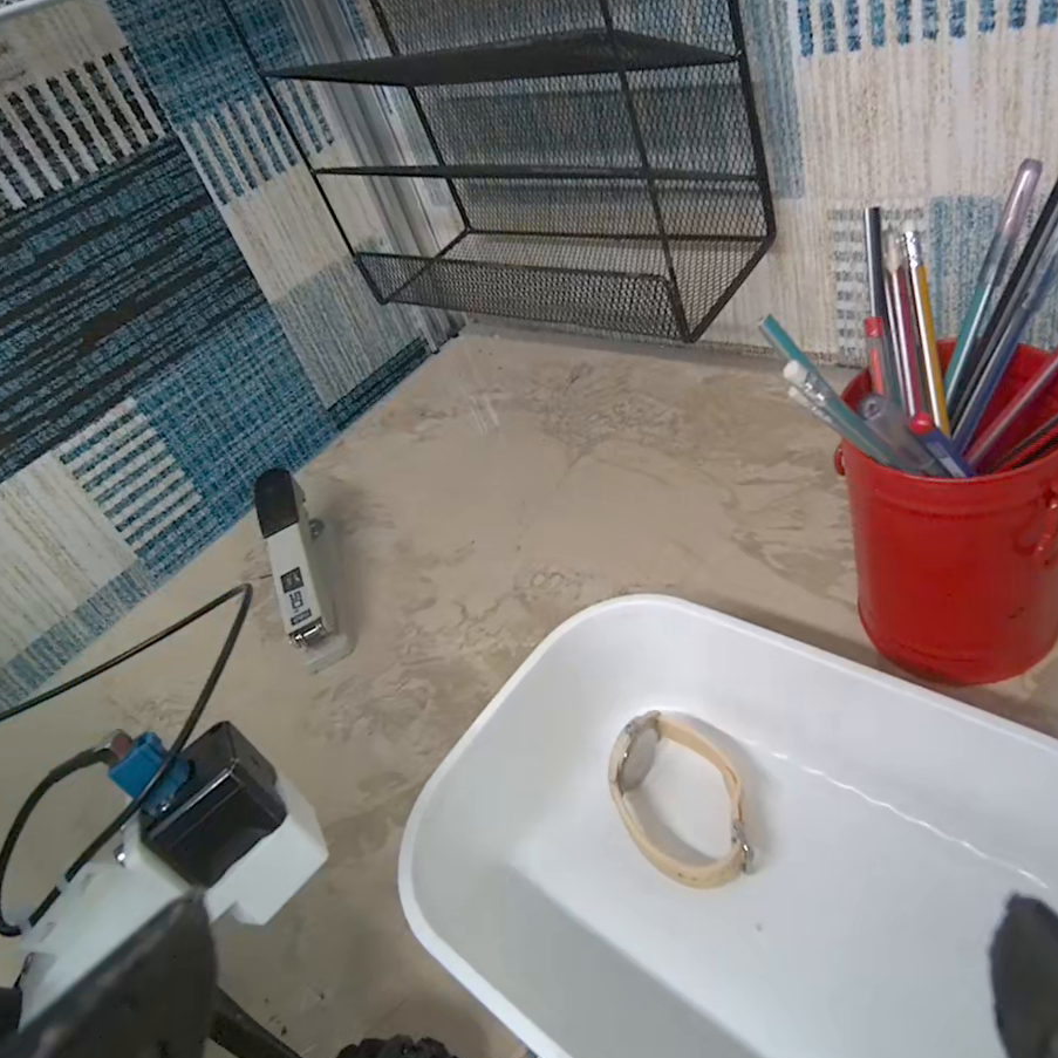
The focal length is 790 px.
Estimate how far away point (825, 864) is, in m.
0.323
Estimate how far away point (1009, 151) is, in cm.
46.1
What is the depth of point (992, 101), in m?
0.451
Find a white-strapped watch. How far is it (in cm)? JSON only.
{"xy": [654, 725], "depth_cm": 38.6}
